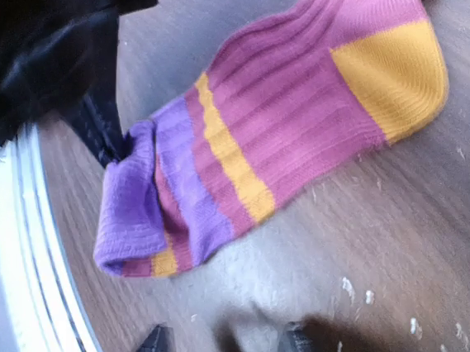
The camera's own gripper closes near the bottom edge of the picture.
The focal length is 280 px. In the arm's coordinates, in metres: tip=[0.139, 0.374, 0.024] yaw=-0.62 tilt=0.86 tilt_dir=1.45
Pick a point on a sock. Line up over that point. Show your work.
Sock: at (326, 81)
Spot straight below the gripper: (243, 329)
Gap right in the image ≈ 0.047 m
Gap up in the image ≈ 0.098 m
Image right, in the arm's axes = (cos(yaw), sin(yaw)) = (cos(-0.62), sin(-0.62)) = (0.814, -0.581)
Image up, in the arm's axes = (-sin(yaw), cos(yaw)) = (0.581, 0.814)
Move = gap right × image right + gap up × image up = 0.047 × (0.814, -0.581) + 0.098 × (0.581, 0.814) = (0.095, 0.052) m
Goal = tip + move = (0.139, 0.374) + (0.095, 0.052) = (0.234, 0.426) m
Length of the move = √(0.095² + 0.052²) = 0.108 m
Already lined up (within 0.02 m)? 0.108 ≥ 0.02, so no
